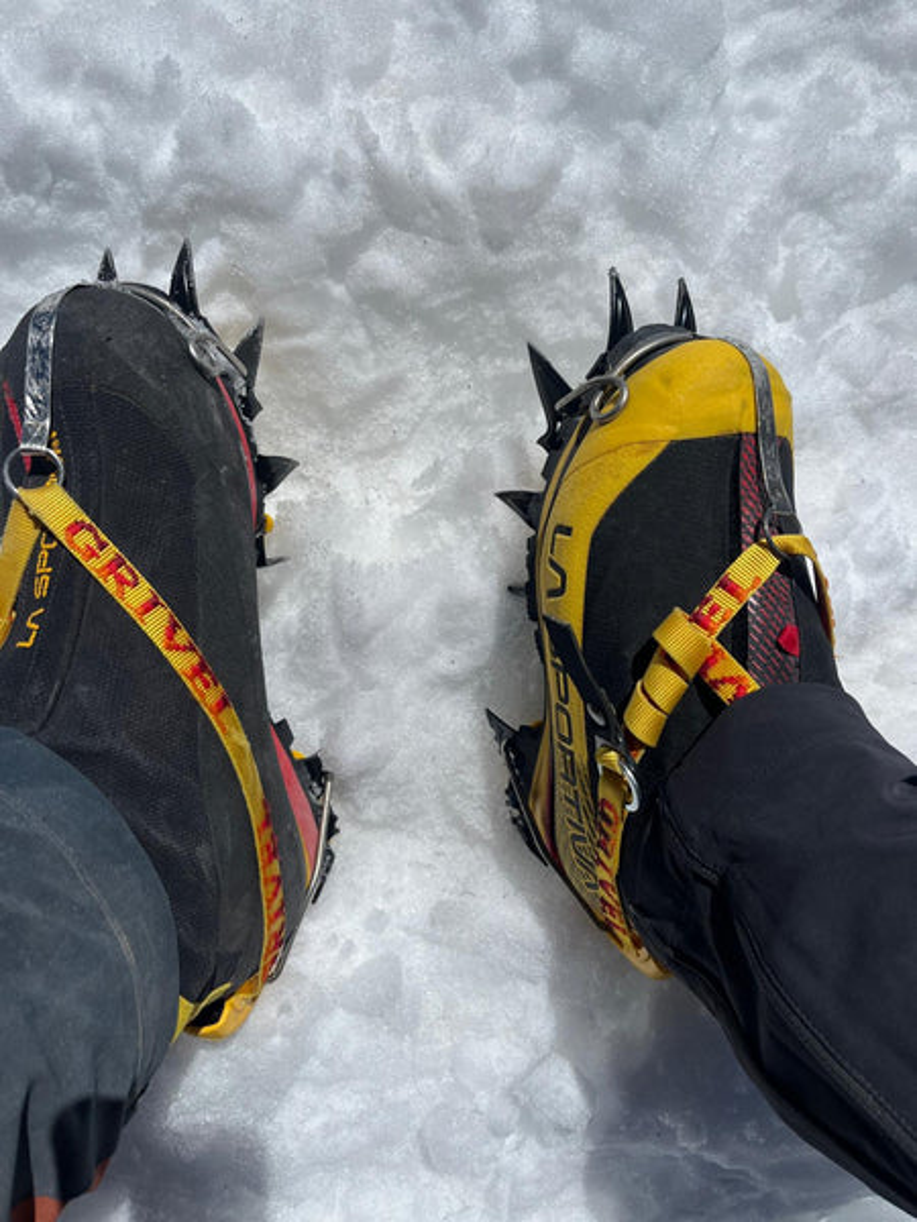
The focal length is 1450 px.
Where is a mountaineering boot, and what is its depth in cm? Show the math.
Position in the image: (655, 583)
Edge pixels: (594, 913), (685, 290)
Span in the image = √((685 - 594)² + (913 - 290)²) = 630 px
True span ≈ 28.8 cm
Depth = focal length · true span / span in the image = 1450 · 28.8 / 630 = 66.3 cm
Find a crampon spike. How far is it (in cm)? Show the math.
Position in the image: (547, 394)
Edge pixels: (534, 347), (553, 447)
Span in the image = √((553 - 534)² + (447 - 347)²) = 102 px
True span ≈ 4.9 cm
Depth = focal length · true span / span in the image = 1450 · 4.9 / 102 = 69.7 cm
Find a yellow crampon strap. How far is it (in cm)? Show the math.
Position in the image: (667, 691)
Edge pixels: (610, 931), (777, 536)
Span in the image = √((777 - 610)² + (931 - 536)²) = 429 px
True span ≈ 18.3 cm
Depth = focal length · true span / span in the image = 1450 · 18.3 / 429 = 61.9 cm
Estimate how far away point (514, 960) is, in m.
0.73
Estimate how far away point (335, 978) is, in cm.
72.1
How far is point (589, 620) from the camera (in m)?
0.67
